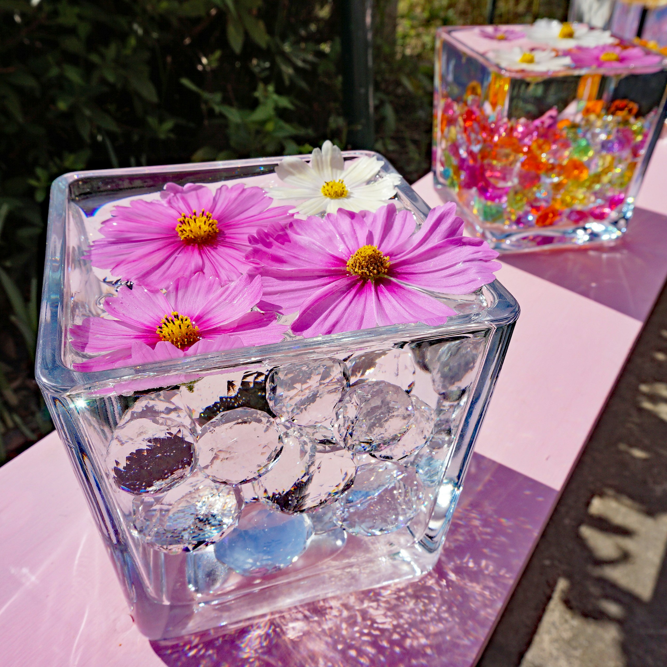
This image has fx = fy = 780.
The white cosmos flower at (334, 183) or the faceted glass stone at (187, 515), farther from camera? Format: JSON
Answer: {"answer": "white cosmos flower"}
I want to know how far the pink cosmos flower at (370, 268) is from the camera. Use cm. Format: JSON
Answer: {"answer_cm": 23}
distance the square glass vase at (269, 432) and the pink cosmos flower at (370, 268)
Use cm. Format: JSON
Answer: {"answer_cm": 6}
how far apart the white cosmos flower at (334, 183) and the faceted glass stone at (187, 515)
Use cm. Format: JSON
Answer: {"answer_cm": 13}
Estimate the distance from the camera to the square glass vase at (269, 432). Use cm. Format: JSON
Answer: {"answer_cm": 22}
